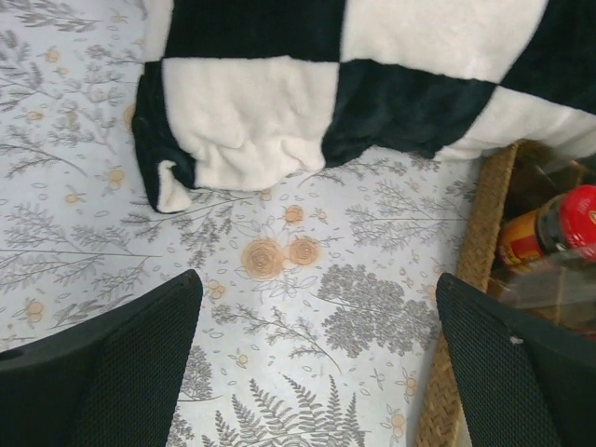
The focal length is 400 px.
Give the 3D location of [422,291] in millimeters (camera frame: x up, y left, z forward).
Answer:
(-71, -130, 409)

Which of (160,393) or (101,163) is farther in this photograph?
(101,163)

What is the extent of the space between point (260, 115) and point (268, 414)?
258mm

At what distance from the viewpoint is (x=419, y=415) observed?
0.369 metres

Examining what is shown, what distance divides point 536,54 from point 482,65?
0.044m

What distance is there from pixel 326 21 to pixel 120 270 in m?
0.267

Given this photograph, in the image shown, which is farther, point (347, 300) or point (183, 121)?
point (347, 300)

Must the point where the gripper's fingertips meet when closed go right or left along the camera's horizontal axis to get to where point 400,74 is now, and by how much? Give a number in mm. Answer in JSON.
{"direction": "right", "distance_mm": 76}

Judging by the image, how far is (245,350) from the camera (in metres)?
0.360

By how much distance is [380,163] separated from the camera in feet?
1.457

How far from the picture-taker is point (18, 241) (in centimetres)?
35.2

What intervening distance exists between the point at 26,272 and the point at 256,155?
8.56 inches

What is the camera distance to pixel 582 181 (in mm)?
360

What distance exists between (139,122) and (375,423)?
0.343 m

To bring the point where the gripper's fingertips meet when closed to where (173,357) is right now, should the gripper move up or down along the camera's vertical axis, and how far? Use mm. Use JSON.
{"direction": "down", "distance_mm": 20}

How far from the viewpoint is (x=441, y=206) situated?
44.3 centimetres

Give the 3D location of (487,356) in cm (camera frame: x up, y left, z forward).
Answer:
(-3.4, -4.9, 10.0)

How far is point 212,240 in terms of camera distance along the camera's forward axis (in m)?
0.383

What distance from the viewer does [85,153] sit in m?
0.385

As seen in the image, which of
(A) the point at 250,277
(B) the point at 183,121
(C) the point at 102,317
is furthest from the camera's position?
(A) the point at 250,277

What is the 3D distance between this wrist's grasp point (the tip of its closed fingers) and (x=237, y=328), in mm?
236

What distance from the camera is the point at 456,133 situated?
38.0 centimetres

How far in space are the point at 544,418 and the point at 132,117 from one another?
375 mm

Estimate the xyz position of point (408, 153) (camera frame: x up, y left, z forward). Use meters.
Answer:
(0.081, -0.128, 0.455)

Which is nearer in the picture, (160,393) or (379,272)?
(160,393)

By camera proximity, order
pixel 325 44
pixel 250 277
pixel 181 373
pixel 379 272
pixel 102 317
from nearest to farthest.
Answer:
1. pixel 102 317
2. pixel 181 373
3. pixel 325 44
4. pixel 250 277
5. pixel 379 272

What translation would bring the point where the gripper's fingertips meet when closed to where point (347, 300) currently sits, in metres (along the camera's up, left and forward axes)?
(-0.055, -0.041, 0.242)
